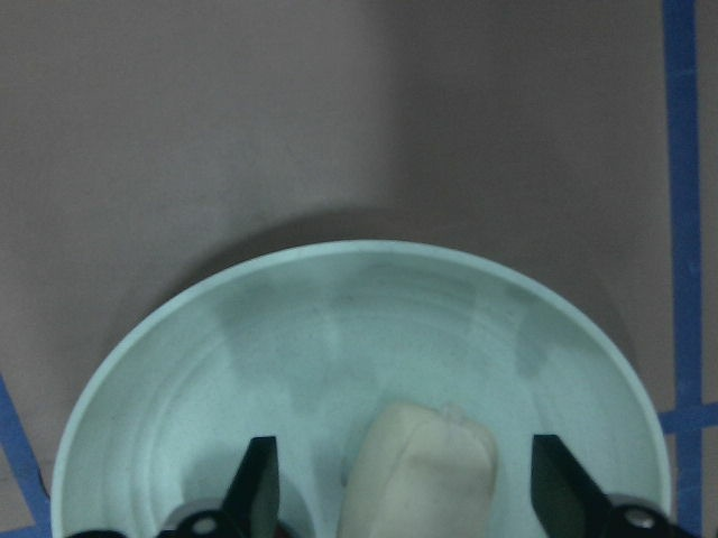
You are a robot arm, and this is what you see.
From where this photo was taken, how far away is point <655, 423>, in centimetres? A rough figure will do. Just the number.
16
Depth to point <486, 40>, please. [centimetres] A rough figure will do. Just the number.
16
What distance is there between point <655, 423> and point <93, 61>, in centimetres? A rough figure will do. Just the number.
20
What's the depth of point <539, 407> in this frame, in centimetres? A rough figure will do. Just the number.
18
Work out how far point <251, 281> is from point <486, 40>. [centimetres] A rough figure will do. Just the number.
10
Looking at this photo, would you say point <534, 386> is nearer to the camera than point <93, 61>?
Nope.
